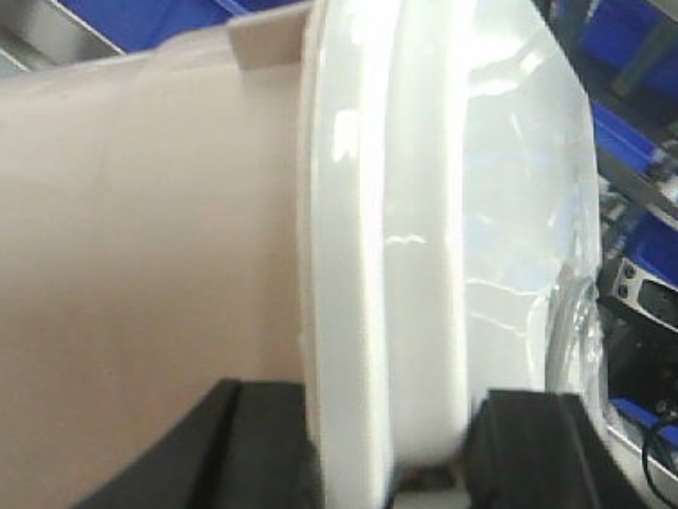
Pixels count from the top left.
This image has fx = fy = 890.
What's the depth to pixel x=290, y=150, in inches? 5.1 in
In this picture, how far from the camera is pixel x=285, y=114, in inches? 5.2 in
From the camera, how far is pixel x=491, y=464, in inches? 3.7 in
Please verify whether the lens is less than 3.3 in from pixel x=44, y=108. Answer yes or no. no
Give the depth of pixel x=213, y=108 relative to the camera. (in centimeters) 13.7 cm
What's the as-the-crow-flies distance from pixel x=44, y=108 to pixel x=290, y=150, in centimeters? 5.2 cm
